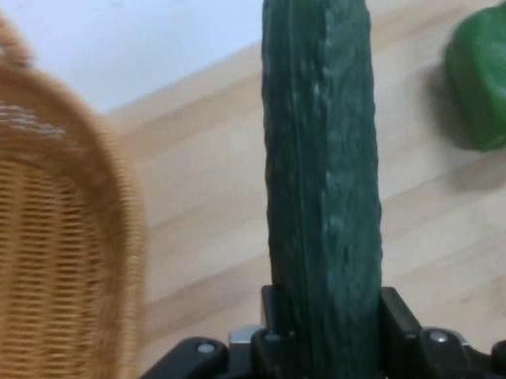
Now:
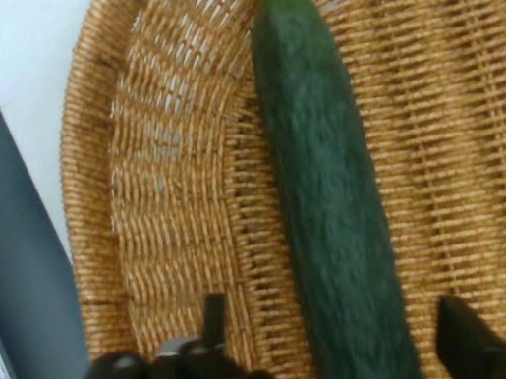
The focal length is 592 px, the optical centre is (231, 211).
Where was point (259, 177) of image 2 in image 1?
out of view
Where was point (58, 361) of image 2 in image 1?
out of view
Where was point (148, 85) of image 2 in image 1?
out of view
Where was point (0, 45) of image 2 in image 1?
out of view
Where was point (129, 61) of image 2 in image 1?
out of view
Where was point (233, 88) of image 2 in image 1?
out of view
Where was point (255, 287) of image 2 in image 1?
out of view
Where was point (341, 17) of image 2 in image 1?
out of view
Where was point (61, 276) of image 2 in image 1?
out of view
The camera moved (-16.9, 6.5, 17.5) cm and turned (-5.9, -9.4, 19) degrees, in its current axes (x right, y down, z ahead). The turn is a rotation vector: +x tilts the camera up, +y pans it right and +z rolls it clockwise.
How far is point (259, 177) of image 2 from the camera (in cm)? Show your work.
Match in image 1: out of view, so can't triangulate
Depth by eye ≈ 28.1 cm
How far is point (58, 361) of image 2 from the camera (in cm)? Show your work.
Match in image 1: out of view, so can't triangulate
Depth by eye ≈ 53.0 cm
